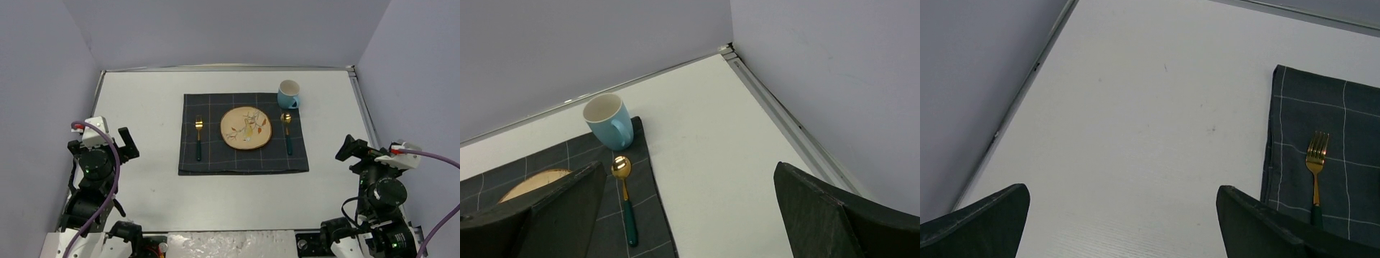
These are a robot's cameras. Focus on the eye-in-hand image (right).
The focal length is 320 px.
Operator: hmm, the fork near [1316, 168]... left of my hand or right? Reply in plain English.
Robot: Relative to my fingers, the fork near [1316, 168] is on my right.
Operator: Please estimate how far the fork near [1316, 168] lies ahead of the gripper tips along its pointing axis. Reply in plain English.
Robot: Projected onto the approach axis, the distance from the fingertips to the fork near [1316, 168] comes to 0.178 metres.
